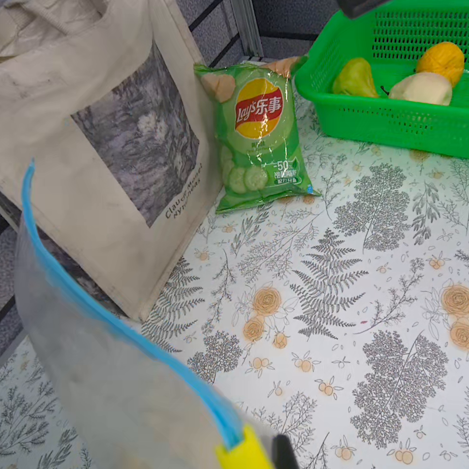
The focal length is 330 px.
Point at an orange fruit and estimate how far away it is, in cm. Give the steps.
Pixel: (441, 61)
Edge pixels: (424, 53), (464, 70)
Size in the image = sqrt((464 - 424)**2 + (70 - 53)**2) = 43 px
Actual size ~ 6.6 cm
Depth = focal length * actual size / size in the image = 330 * 6.6 / 43 = 50.7 cm
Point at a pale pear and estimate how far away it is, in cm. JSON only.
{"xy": [421, 88], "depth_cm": 48.1}
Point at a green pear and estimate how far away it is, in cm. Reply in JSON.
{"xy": [353, 78], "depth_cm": 54.0}
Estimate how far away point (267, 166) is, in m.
0.473
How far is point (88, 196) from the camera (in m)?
0.365
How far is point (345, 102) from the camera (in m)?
0.470
